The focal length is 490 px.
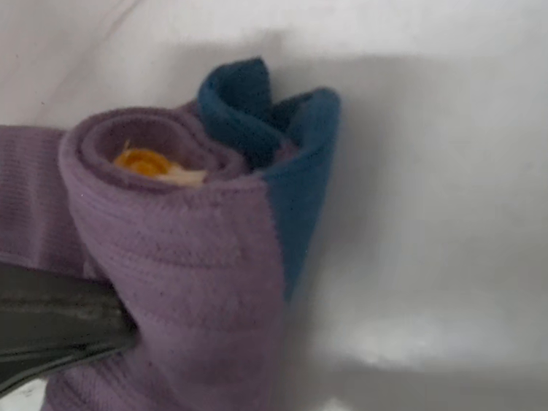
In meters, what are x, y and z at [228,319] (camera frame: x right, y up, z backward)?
(-0.009, -0.019, -0.088)

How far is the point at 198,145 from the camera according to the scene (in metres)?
0.098

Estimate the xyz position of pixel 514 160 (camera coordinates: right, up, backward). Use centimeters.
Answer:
(3.6, 0.7, -8.6)

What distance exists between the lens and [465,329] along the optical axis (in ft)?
0.308

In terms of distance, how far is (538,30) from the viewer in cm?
8.2

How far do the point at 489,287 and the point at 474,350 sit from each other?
11mm

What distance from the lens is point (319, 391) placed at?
112mm

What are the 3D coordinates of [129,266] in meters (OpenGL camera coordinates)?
(-0.027, -0.010, -0.088)

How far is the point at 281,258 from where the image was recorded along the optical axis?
0.087 m

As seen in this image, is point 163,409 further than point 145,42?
No

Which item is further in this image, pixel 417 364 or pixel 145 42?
pixel 145 42

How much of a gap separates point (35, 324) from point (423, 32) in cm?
8.8

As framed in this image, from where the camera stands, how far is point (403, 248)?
3.87 inches

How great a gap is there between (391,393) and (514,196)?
4.2cm

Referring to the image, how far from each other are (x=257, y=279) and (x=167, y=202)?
2.0 cm

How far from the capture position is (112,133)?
9.6cm

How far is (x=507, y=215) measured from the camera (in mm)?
88

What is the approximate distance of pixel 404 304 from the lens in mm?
99

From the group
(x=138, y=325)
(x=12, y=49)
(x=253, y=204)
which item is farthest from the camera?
(x=12, y=49)

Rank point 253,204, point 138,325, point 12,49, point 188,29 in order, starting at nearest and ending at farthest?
point 253,204, point 138,325, point 188,29, point 12,49

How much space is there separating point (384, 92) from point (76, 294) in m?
0.071

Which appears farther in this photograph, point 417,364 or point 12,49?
point 12,49
